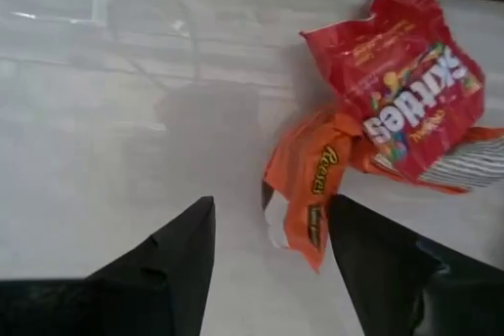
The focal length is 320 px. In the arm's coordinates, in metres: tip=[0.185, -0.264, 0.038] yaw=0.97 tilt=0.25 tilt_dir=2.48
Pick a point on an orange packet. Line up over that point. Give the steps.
Orange packet: pixel (310, 184)
Going straight down, the gripper lands at: (270, 198)
Gap right in the picture ~ 0.012 m
Gap up in the picture ~ 0.009 m
Picture right, in the arm's axes = (cos(yaw), sin(yaw)) = (cos(0.97), sin(0.97)) = (0.565, 0.825)
Picture up, in the arm's axes = (-sin(yaw), cos(yaw)) = (-0.825, 0.565)
Move = gap right * picture right + gap up * picture up = 0.012 * (0.565, 0.825) + 0.009 * (-0.825, 0.565) = (-0.001, 0.015) m
Goal = tip + move = (0.185, -0.264) + (-0.001, 0.015) = (0.184, -0.249) m
Length of the move = sqrt((-0.001)**2 + 0.015**2) = 0.015 m
Lined up to begin with (within 0.02 m)? 0.015 < 0.02, so yes
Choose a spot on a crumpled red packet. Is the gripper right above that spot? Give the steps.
Crumpled red packet: pixel (407, 90)
Going straight down, the gripper lands at: (270, 198)
Gap right in the picture ~ 0.054 m
Gap up in the picture ~ 0.044 m
Picture right, in the arm's axes = (cos(yaw), sin(yaw)) = (cos(0.97), sin(0.97)) = (0.565, 0.825)
Picture up, in the arm's axes = (-sin(yaw), cos(yaw)) = (-0.825, 0.565)
Move = gap right * picture right + gap up * picture up = 0.054 * (0.565, 0.825) + 0.044 * (-0.825, 0.565) = (-0.006, 0.069) m
Goal = tip + move = (0.185, -0.264) + (-0.006, 0.069) = (0.179, -0.195) m
Length of the move = sqrt((-0.006)**2 + 0.069**2) = 0.069 m
Lined up (within 0.02 m)? 0.069 >= 0.02, so no
